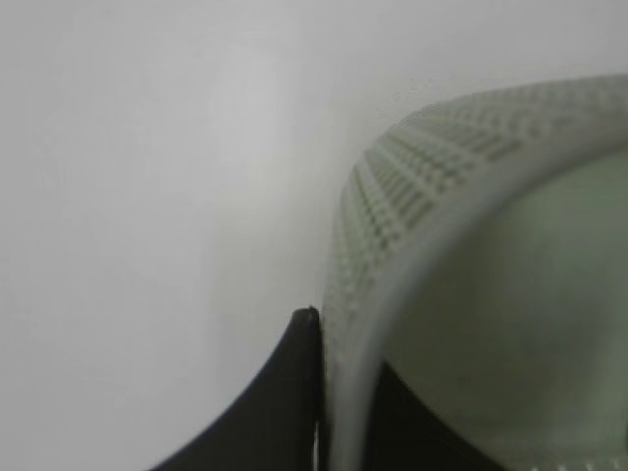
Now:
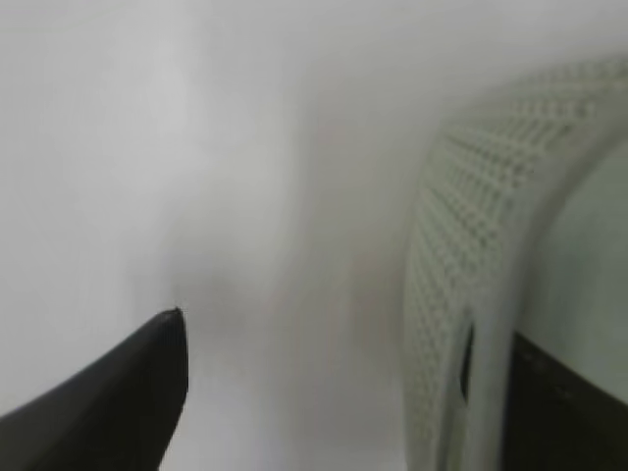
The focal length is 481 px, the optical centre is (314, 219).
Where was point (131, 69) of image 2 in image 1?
[275, 24]
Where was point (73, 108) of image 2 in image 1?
[233, 54]
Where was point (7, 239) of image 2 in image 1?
[180, 153]
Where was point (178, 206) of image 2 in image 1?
[301, 128]
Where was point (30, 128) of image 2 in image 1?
[204, 68]
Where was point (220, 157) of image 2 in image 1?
[333, 89]
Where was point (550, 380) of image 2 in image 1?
on the gripper
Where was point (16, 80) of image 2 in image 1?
[197, 34]
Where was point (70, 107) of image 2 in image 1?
[231, 53]
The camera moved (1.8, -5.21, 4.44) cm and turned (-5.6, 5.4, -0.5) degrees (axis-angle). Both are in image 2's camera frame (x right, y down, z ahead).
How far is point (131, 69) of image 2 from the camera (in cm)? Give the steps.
Same point in image 1: (275, 24)
Lens distortion: small
Corrected for the turn = (275, 24) rotated by (5.6, -5.4, 0.5) degrees = (228, -37)
Shift in y = -37 − 69 = -106 px
Pixels from centre = -37 − 219 = -256 px
Depth = (focal length × move down − pixels from centre × move ahead) ÷ shift = (481 × (-5.21) − (-256) × 4.44) ÷ (-106) = (-2506.01 − (-1136.64)) ÷ (-106) = -1369.37 ÷ (-106) = 12.9 cm
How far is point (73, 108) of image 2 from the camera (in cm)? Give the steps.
Same point in image 1: (233, 54)
Lens distortion: small
Corrected for the turn = (233, 54) rotated by (5.6, -5.4, 0.5) degrees = (183, -6)
Shift in y = -6 − 108 = -114 px
Pixels from centre = -6 − 219 = -225 px
Depth = (focal length × move down − pixels from centre × move ahead) ÷ shift = (481 × (-5.21) − (-225) × 4.44) ÷ (-114) = (-2506.01 − (-999)) ÷ (-114) = -1507.01 ÷ (-114) = 13.2 cm
